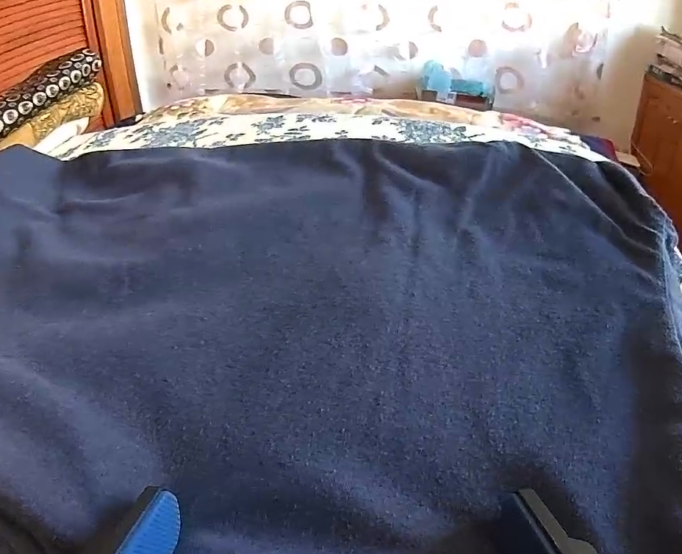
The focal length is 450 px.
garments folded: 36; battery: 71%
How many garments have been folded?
36 garments have been folded.
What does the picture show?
A dark navy cloth lies across a bed with floral bedding, with a light patterned curtain behind it and two gripper tips at the bottom edge.
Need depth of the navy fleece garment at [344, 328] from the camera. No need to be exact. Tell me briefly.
129 millimetres or so.
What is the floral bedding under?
The floral bedding is partly under the navy cloth.
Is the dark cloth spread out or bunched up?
It is spread out, with some wrinkles.
